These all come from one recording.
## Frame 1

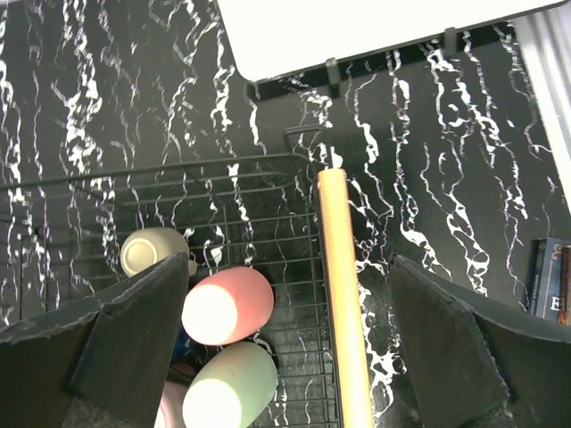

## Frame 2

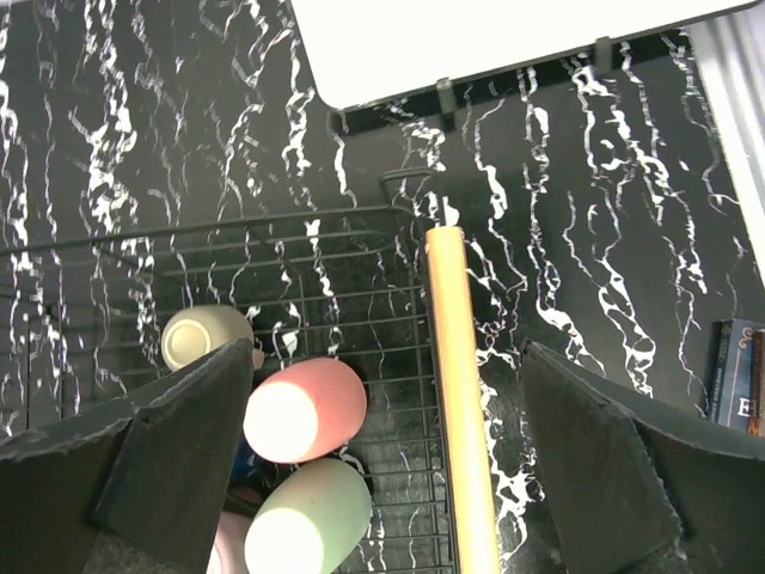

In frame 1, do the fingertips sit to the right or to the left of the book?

left

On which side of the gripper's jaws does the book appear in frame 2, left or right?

right

